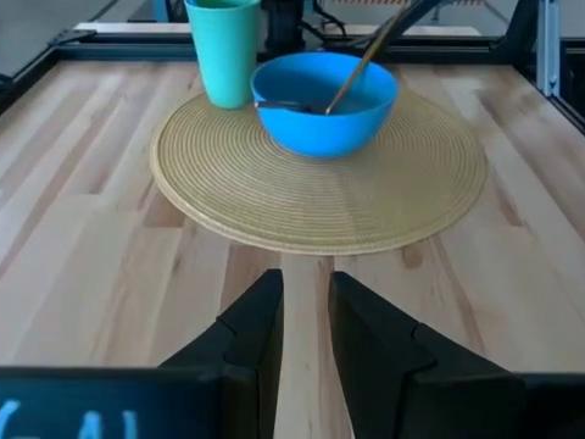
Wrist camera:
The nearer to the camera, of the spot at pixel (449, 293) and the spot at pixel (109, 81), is the spot at pixel (449, 293).
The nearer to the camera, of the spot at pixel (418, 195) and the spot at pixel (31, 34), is the spot at pixel (418, 195).
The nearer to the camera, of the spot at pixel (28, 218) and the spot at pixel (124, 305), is the spot at pixel (124, 305).
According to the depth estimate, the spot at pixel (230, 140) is 456 mm from the camera.
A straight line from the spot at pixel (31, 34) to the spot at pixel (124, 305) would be 4036 mm long.
